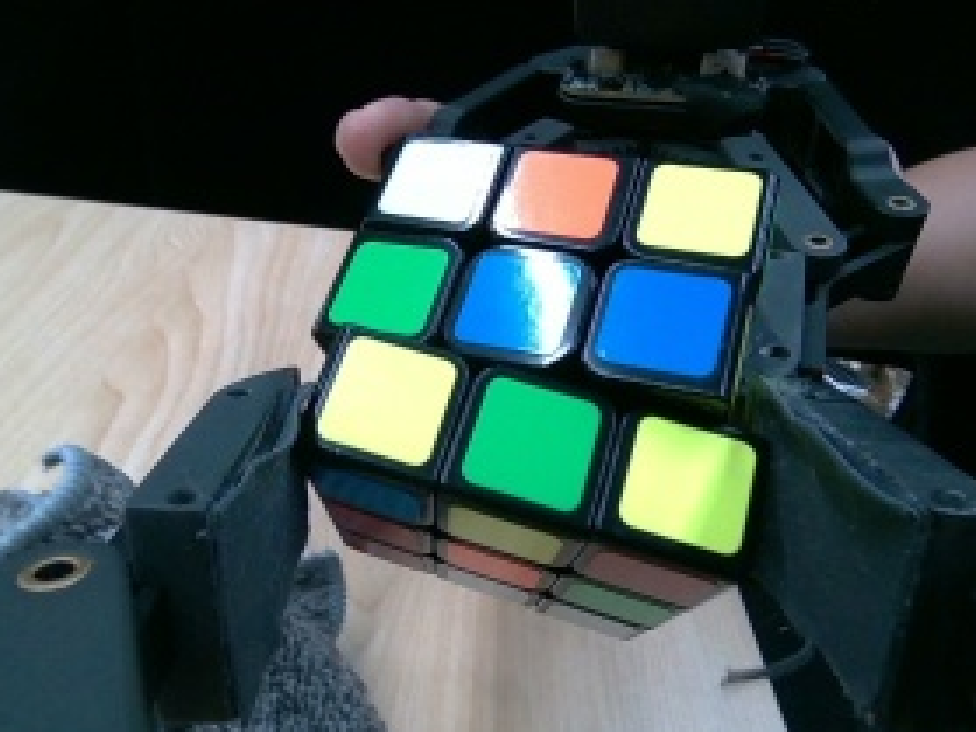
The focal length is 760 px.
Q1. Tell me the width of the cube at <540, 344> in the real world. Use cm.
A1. The cube at <540, 344>: about 5.3 cm.

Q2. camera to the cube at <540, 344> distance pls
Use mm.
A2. Close to 108 mm.

